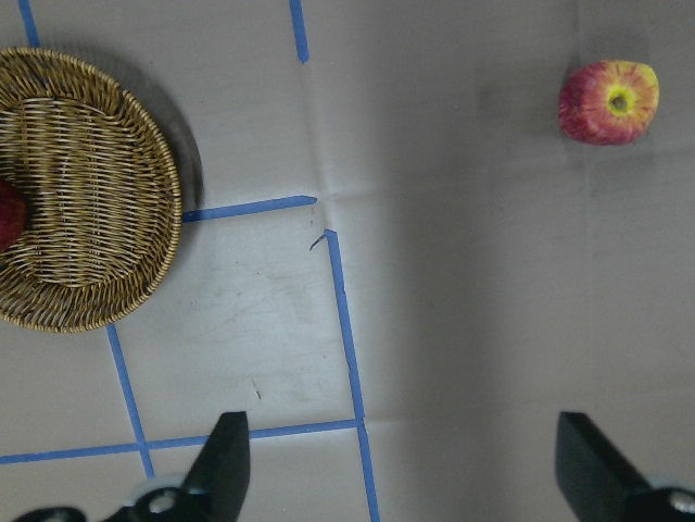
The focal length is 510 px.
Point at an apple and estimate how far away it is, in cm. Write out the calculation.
Pixel: (609, 98)
Edges: (608, 60), (608, 144)
Apparent span = 144 - 60 = 84 px
Physical span ~ 6.3 cm
Distance from the camera = focal length * physical span / apparent span = 510 * 6.3 / 84 = 38.2 cm
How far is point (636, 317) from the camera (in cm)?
49.1
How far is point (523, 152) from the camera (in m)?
0.456
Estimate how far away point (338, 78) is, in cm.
44.6
